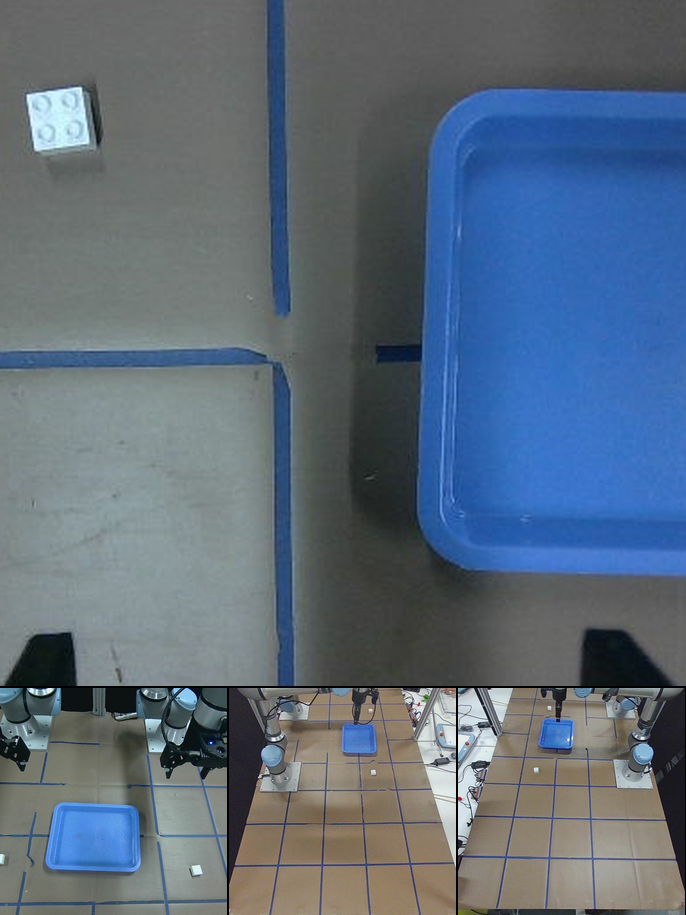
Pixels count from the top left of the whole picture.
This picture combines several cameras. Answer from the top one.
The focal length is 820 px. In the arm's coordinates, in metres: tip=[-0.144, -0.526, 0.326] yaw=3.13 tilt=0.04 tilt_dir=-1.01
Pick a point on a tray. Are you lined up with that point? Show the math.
Tray: at (640, 330)
Spot straight below the gripper: (302, 399)
Error right in the image ≈ 0.198 m
Error up in the image ≈ 0.040 m
Image right, in the arm's axes = (cos(yaw), sin(yaw)) = (cos(3.13), sin(3.13)) = (-1.000, 0.012)
Image up, in the arm's axes = (-sin(yaw), cos(yaw)) = (-0.012, -1.000)
Move = error right × image right + error up × image up = 0.198 × (-1.000, 0.012) + 0.040 × (-0.012, -1.000) = (-0.198, -0.038) m
New position = tip + move = (-0.144, -0.526) + (-0.198, -0.038) = (-0.342, -0.564) m
Length of the move = √((-0.198)² + (-0.038)²) = 0.202 m
Lined up (within 0.02 m)? 0.202 ≥ 0.02, so no
